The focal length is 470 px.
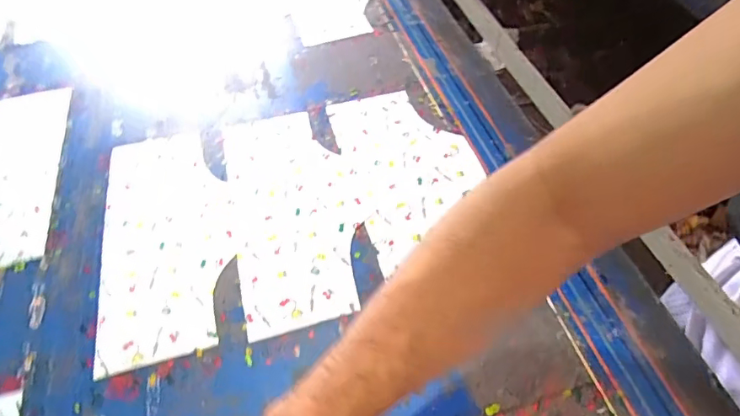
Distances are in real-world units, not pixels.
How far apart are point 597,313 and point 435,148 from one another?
11.12 inches

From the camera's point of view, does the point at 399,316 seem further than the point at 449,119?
No

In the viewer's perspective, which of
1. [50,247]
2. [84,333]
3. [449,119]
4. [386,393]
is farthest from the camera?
[449,119]

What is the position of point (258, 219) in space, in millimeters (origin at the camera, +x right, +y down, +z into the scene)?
(-136, 14, 575)

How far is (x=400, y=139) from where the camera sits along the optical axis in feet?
2.143

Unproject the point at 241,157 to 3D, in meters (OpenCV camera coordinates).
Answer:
(-0.173, -0.067, 0.637)

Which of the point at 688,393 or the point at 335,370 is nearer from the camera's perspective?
the point at 335,370

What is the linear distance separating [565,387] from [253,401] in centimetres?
29.5

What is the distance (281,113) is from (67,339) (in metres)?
0.387

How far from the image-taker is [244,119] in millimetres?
679

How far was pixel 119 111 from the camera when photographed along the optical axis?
0.705m

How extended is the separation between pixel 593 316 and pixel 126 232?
535mm

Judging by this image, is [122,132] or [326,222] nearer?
[326,222]

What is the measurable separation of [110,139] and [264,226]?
27.9 cm

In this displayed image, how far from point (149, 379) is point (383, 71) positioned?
52.7cm

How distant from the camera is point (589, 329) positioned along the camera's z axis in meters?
0.482

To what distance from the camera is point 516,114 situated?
677mm

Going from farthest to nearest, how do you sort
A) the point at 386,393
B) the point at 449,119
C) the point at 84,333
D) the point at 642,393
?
the point at 449,119 → the point at 84,333 → the point at 642,393 → the point at 386,393

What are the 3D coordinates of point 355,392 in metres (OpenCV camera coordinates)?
(-0.009, 0.109, 0.280)

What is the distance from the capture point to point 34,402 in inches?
17.86

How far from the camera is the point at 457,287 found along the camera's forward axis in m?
0.280

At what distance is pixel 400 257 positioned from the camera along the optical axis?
0.537 meters

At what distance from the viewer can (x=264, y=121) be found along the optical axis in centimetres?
67.2
